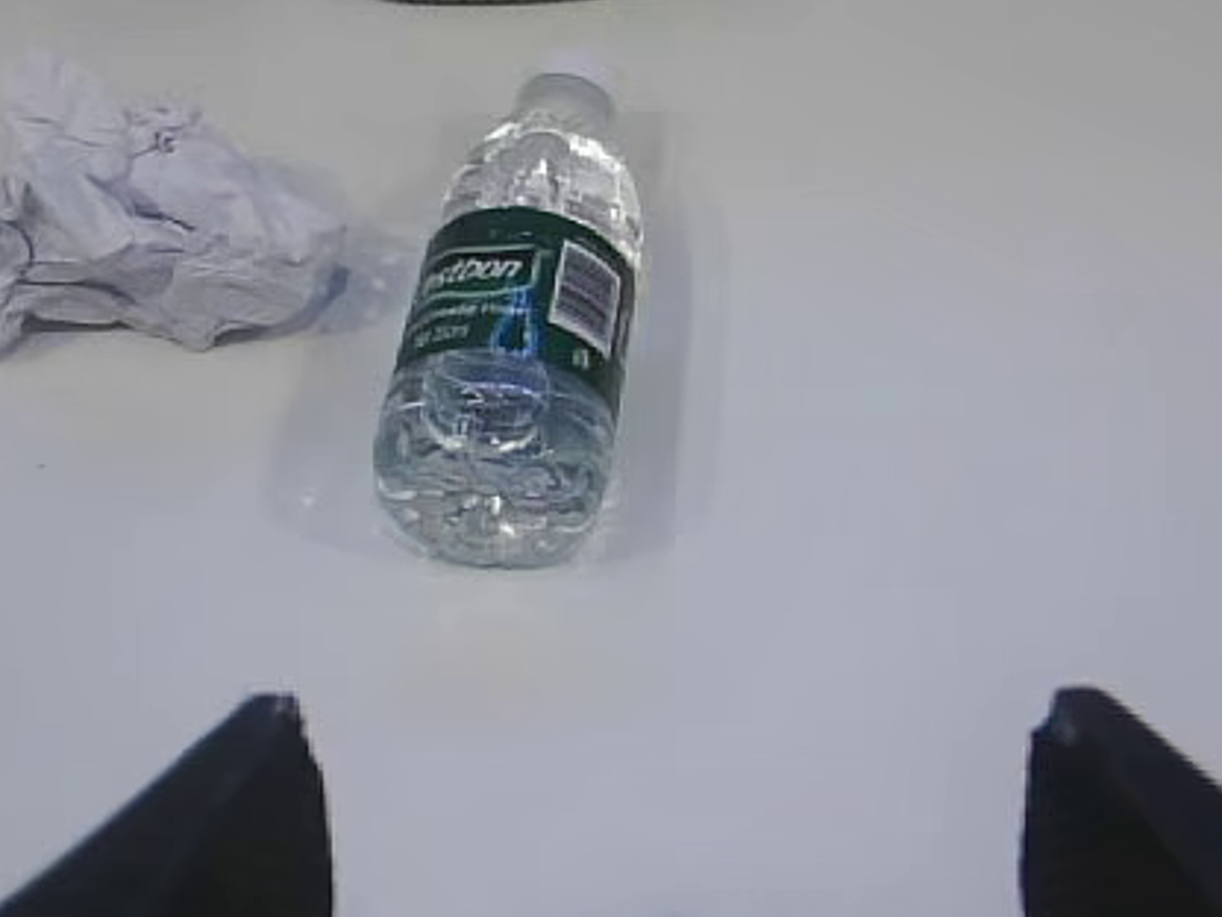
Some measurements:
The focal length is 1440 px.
what is distance of the bottle at (494, 436) to the camera
A: 59 centimeters B: 36 centimeters
B
what is distance of the paper to the camera
A: 17 centimeters B: 27 centimeters C: 10 centimeters D: 42 centimeters
D
To pick up the bottle at (494, 436), how wide is it across?
A: 6 centimeters B: 20 centimeters C: 11 centimeters D: 3 centimeters
A
